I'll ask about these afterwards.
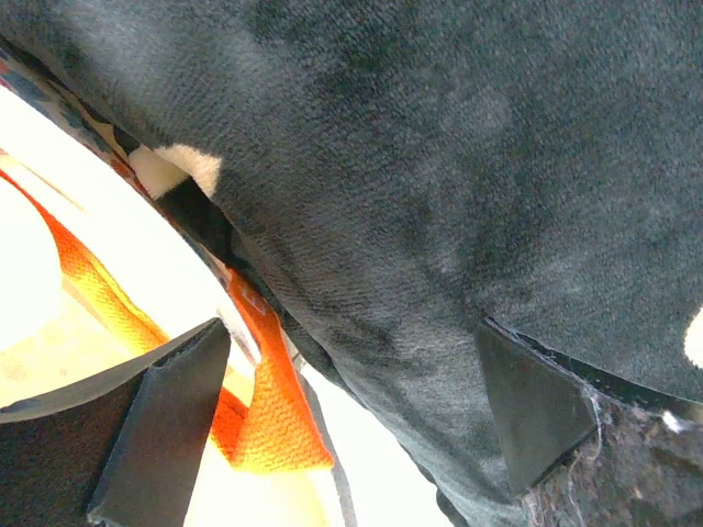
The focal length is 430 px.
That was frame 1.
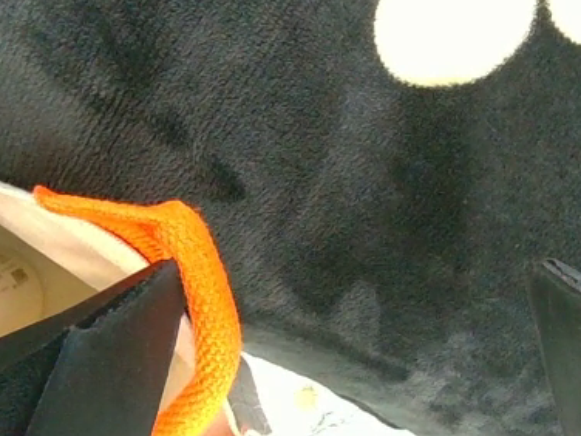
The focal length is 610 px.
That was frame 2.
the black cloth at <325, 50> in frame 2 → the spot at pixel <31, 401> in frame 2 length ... 119 millimeters
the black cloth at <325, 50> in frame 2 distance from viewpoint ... 173 millimeters
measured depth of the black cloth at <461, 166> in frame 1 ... 123 millimeters
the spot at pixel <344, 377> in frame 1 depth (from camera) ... 262 millimeters
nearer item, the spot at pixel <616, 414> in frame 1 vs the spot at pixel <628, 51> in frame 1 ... The spot at pixel <616, 414> in frame 1
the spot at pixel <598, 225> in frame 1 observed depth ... 126 millimeters
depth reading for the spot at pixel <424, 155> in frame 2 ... 186 millimeters
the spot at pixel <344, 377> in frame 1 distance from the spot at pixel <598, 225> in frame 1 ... 176 millimeters
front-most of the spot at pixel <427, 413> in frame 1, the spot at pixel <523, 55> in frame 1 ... The spot at pixel <523, 55> in frame 1
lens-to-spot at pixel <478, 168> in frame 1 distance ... 122 millimeters
